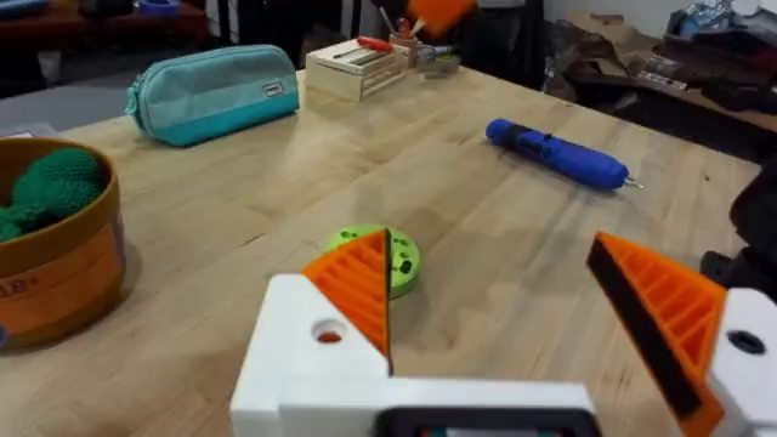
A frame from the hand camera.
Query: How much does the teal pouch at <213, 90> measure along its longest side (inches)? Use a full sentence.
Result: The length of the teal pouch at <213, 90> is about 9.0 inches.
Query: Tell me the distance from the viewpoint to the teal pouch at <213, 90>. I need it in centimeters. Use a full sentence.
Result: From the viewpoint of this photo, the teal pouch at <213, 90> is 55.2 centimeters away.
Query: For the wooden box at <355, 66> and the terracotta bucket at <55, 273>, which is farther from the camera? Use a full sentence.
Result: Of the wooden box at <355, 66> and the terracotta bucket at <55, 273>, the more distant from the viewpoint is the wooden box.
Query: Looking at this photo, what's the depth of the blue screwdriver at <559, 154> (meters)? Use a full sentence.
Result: From the viewpoint of this photo, the blue screwdriver at <559, 154> is 0.622 meters away.
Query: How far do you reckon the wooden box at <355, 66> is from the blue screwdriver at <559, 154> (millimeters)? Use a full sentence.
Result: The wooden box at <355, 66> and the blue screwdriver at <559, 154> are 356 millimeters apart.
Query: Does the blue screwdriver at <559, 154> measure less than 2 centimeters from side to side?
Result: No
